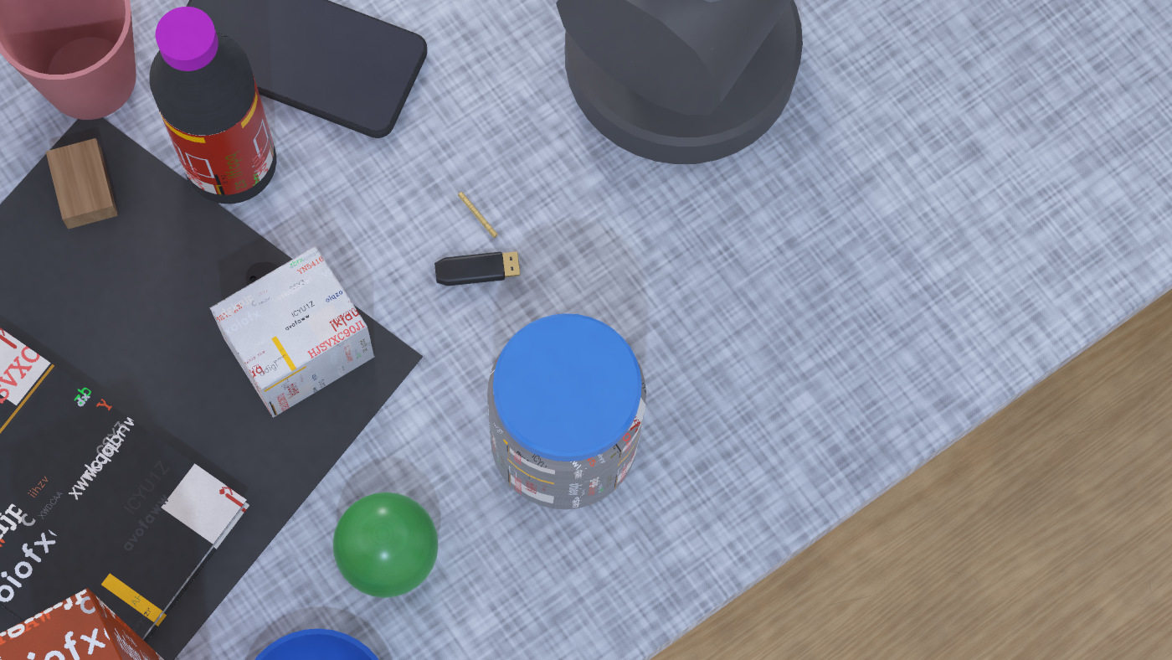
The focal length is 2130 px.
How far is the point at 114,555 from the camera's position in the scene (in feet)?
3.805

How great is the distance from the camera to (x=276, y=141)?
1.251 metres

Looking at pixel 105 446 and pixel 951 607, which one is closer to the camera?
pixel 105 446

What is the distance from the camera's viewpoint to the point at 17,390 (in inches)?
46.69

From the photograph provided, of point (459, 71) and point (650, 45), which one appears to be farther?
point (459, 71)

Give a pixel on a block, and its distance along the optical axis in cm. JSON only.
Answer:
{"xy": [81, 183], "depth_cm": 122.2}

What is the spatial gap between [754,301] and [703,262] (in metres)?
0.037

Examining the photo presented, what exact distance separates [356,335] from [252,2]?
237mm

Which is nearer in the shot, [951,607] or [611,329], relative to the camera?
[611,329]

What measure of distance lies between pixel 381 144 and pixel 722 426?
0.260 metres

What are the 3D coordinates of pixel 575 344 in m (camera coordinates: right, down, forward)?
(-0.005, 0.008, 1.097)

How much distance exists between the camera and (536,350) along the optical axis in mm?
1096

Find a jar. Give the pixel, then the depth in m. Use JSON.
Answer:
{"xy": [565, 410], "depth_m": 1.087}

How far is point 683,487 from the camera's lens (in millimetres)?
1195

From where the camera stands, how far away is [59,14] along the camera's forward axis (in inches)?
48.65

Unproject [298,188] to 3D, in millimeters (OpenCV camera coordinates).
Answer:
(-167, -82, 1243)

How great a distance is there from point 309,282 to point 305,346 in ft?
0.119

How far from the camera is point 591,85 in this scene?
1.229 metres

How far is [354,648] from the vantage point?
114.3cm
